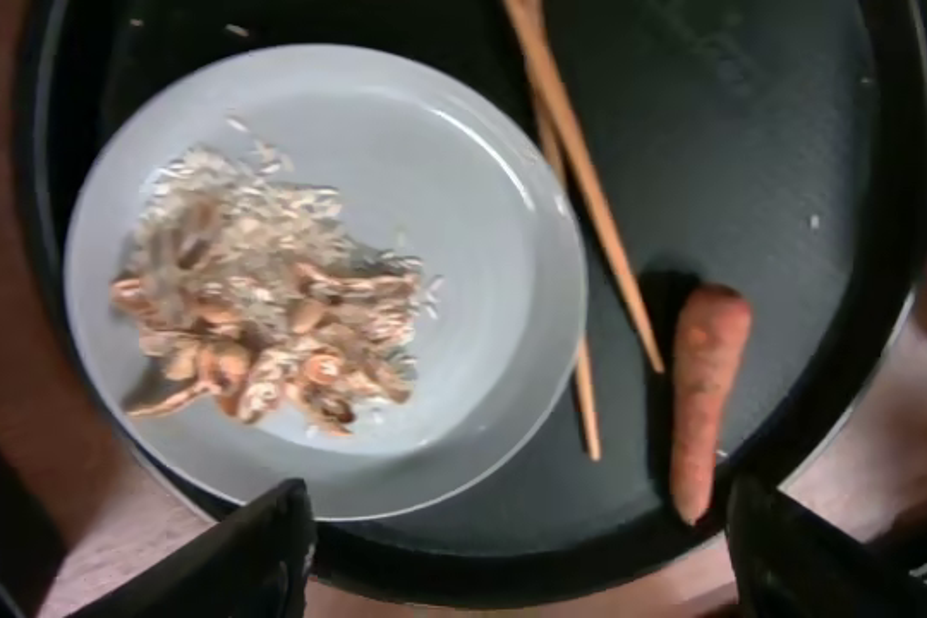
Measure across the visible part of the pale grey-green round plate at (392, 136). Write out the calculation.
Physical span ~ 18.6 cm
Opposite edges: (71, 229), (581, 333)
Span in the image = sqrt((581 - 71)**2 + (333 - 229)**2) = 520 px
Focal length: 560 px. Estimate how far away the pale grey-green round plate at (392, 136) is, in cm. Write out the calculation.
Depth = focal length * physical span / span in the image = 560 * 18.6 / 520 = 20.0 cm
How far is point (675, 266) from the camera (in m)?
0.26
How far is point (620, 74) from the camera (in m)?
0.23
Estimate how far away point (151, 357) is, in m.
0.21
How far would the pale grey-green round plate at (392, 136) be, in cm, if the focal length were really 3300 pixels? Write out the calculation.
Depth = focal length * physical span / span in the image = 3300 * 18.6 / 520 = 118.0 cm
